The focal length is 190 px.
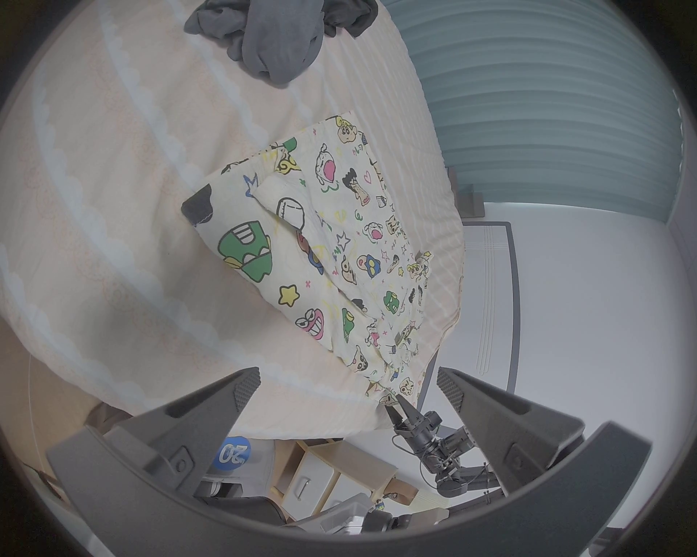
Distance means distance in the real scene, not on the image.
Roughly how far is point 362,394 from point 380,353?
0.102m

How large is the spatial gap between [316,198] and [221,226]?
0.120 metres

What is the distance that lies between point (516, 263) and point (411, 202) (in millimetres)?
1071

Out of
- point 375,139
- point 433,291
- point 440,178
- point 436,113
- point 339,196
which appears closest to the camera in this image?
point 339,196

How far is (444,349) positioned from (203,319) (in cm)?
108.7

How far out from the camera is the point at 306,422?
0.721 ft

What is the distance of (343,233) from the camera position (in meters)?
0.241

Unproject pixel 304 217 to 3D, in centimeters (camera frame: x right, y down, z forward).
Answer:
(-3.5, -5.0, 14.7)

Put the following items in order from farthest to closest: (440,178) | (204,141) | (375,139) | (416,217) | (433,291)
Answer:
(440,178), (433,291), (416,217), (375,139), (204,141)

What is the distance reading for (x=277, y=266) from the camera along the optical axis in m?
0.151

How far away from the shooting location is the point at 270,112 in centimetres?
14.4

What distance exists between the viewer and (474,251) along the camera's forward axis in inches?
45.75

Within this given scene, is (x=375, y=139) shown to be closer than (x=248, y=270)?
No

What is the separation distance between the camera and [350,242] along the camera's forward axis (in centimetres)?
25.2

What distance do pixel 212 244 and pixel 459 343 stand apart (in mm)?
1120

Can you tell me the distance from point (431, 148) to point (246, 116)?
90.9 centimetres

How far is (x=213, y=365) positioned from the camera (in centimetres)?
12.6

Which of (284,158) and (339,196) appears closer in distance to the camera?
(284,158)

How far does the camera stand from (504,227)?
1169mm

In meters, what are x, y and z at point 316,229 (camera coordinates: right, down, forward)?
(-0.028, -0.043, 0.161)

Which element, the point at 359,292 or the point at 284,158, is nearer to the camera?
the point at 284,158

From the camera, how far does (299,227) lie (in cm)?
14.4

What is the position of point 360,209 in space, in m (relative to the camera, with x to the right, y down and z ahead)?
(0.019, -0.106, 0.278)
